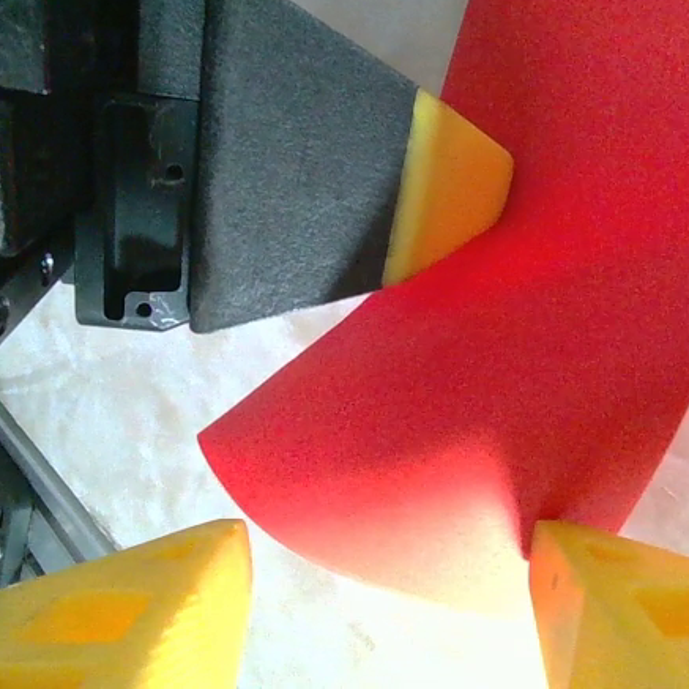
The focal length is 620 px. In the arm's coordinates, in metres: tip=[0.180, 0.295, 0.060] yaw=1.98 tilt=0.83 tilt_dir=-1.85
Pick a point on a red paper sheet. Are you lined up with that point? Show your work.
Red paper sheet: at (683, 89)
Where the gripper would land if lowered straight down: (467, 520)
Gap right in the image ≈ 0.030 m
Gap up in the image ≈ 0.079 m
Image right, in the arm's axes = (cos(yaw), sin(yaw)) = (cos(1.98), sin(1.98)) = (-0.398, 0.917)
Image up, in the arm's axes = (-sin(yaw), cos(yaw)) = (-0.917, -0.398)
Move = gap right × image right + gap up × image up = 0.030 × (-0.398, 0.917) + 0.079 × (-0.917, -0.398) = (-0.084, -0.004) m
New position = tip + move = (0.180, 0.295) + (-0.084, -0.004) = (0.096, 0.291) m
Length of the move = √((-0.084)² + (-0.004)²) = 0.084 m
Lined up (within 0.02 m)? 0.084 ≥ 0.02, so no
